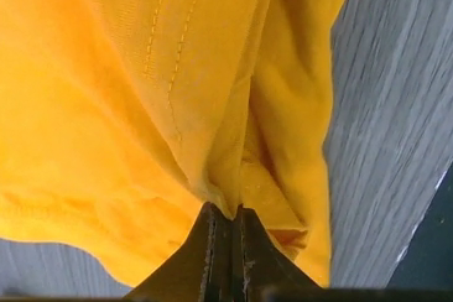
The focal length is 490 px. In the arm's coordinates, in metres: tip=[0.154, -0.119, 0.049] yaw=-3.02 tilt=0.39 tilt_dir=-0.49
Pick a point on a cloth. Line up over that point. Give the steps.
Cloth: pixel (87, 34)
Going straight down, the gripper lands at: (244, 181)
Gap right in the picture ≈ -0.057 m
Gap up in the picture ≈ 0.039 m
Picture right, in the arm's axes = (cos(yaw), sin(yaw)) = (cos(-3.02), sin(-3.02)) = (-0.993, -0.121)
Picture up, in the arm's axes = (-sin(yaw), cos(yaw)) = (0.121, -0.993)
Move = gap right × picture right + gap up × picture up = -0.057 × (-0.993, -0.121) + 0.039 × (0.121, -0.993) = (0.061, -0.032) m
Target = tip + move = (0.154, -0.119) + (0.061, -0.032) = (0.215, -0.151) m
Distance to move = √(0.061² + (-0.032)²) = 0.069 m
Lined up before the move (within 0.02 m)? 0.069 ≥ 0.02, so no
